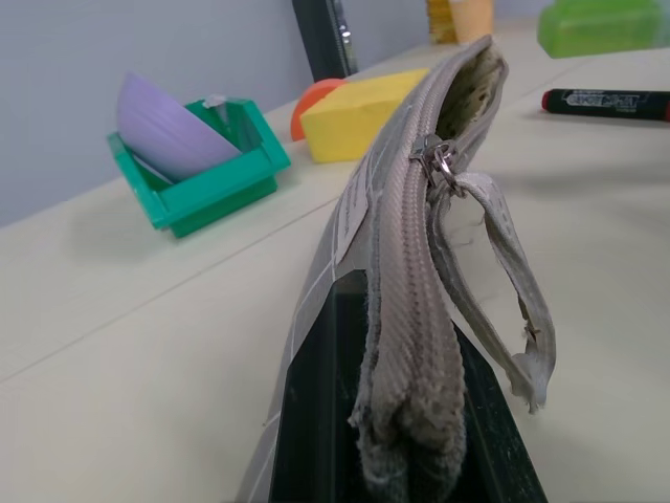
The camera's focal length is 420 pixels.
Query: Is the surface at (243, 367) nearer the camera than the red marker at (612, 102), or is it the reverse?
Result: surface at (243, 367)
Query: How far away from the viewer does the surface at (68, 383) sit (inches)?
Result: 8.8
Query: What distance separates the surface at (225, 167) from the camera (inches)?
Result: 13.1
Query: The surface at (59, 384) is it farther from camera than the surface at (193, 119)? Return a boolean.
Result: false
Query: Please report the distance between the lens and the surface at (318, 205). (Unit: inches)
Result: 12.7
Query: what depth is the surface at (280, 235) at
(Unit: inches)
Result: 11.8
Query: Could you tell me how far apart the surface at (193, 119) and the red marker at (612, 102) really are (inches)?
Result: 12.4
